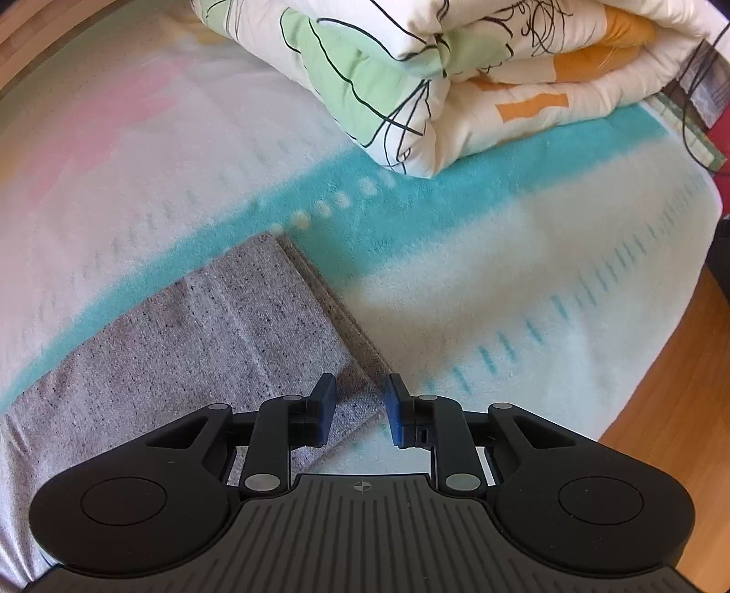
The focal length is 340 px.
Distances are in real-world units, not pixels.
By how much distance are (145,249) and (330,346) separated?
0.541 ft

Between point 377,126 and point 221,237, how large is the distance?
5.10 inches

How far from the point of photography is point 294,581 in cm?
3.7

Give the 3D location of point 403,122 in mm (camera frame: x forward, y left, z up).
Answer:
(182, -23, 108)

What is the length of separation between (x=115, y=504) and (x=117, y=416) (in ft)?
0.593

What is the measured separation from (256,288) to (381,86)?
14.6 centimetres

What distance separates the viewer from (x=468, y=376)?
200mm

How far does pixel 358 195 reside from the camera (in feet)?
0.795

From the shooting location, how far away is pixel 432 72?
121mm

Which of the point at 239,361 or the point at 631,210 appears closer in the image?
the point at 239,361

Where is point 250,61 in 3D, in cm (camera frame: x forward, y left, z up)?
(32.3, 13.4, 29.5)

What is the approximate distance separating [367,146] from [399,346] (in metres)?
0.132

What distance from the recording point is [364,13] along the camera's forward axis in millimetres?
108

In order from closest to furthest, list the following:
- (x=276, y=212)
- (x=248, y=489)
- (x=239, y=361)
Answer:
(x=248, y=489)
(x=239, y=361)
(x=276, y=212)

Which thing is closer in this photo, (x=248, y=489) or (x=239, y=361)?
(x=248, y=489)

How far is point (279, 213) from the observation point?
23.7 centimetres

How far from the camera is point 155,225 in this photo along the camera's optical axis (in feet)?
0.774

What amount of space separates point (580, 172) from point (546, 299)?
0.474ft

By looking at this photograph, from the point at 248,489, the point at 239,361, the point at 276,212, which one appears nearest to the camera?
the point at 248,489

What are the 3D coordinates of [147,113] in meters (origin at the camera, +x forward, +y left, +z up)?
(0.295, 0.245, 0.223)

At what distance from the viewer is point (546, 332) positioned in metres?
0.211

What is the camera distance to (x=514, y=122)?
0.224 meters
